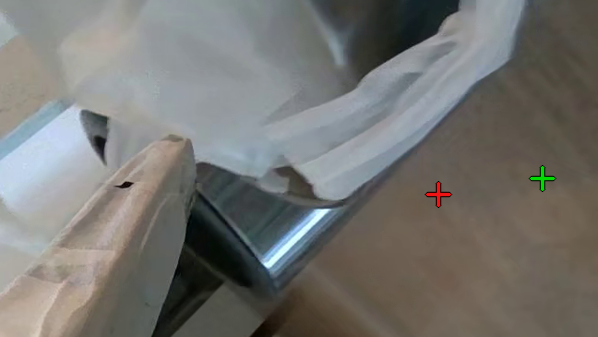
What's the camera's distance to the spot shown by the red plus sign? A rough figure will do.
33 in
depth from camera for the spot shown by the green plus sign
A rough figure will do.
26 in
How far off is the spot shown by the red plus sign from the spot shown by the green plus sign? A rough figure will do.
8 in
